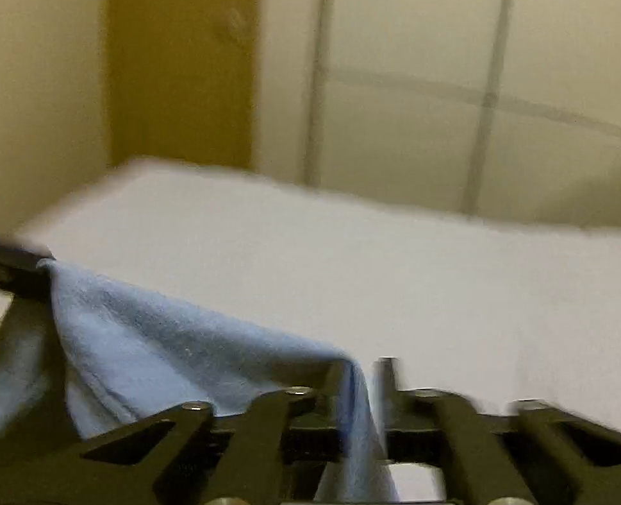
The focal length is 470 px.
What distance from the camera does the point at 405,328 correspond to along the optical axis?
0.86 meters

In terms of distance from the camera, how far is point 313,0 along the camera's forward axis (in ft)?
6.60

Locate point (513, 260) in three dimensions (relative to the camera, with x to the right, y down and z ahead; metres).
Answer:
(0.479, 0.020, 1.046)

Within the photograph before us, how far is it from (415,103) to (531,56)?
0.56 meters

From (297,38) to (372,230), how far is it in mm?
1397

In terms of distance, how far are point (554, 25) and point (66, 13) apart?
2.61 metres

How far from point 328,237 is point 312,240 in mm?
43

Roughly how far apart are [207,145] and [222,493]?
277.1cm

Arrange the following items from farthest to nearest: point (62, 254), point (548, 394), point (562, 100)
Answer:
point (562, 100)
point (62, 254)
point (548, 394)

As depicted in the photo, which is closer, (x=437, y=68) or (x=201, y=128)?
(x=437, y=68)

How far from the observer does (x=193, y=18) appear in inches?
92.24

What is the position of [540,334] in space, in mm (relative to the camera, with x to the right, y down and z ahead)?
(437, 159, 819)

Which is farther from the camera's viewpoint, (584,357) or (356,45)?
(356,45)

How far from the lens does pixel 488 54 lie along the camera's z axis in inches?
69.73

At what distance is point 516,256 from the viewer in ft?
3.47

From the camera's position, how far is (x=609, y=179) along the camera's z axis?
1.78 meters

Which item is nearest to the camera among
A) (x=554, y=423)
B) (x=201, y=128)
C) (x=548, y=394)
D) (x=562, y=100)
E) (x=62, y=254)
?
(x=554, y=423)

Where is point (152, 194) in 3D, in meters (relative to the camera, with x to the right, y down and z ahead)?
(-0.444, -0.161, 1.267)

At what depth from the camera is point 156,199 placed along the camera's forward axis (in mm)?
1241

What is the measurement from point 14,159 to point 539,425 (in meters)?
2.87

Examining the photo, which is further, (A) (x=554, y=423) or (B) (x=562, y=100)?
(B) (x=562, y=100)

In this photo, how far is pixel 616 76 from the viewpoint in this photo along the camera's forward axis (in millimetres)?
1588

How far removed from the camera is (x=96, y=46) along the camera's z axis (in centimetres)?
264.6
